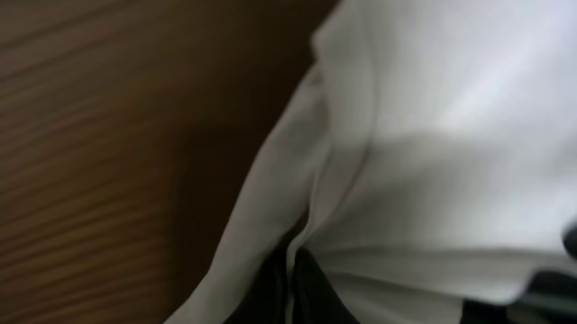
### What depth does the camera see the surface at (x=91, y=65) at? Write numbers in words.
Twelve centimetres

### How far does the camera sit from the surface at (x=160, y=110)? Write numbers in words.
Eleven centimetres

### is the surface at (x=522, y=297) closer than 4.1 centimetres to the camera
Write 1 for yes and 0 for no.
0

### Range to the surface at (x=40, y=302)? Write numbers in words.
Eleven centimetres

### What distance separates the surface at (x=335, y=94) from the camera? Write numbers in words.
Ten centimetres

